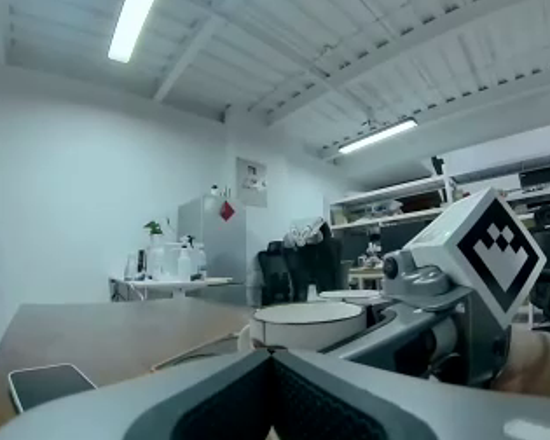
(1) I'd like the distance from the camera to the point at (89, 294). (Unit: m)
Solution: 2.09
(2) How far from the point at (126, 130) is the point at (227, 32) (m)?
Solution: 1.47
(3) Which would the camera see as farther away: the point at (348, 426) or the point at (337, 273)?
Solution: point at (337, 273)
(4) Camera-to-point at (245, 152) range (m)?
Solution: 3.42
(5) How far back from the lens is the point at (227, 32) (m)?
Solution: 2.20
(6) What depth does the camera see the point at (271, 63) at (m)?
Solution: 2.68
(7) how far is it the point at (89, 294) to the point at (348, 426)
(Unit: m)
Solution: 2.74
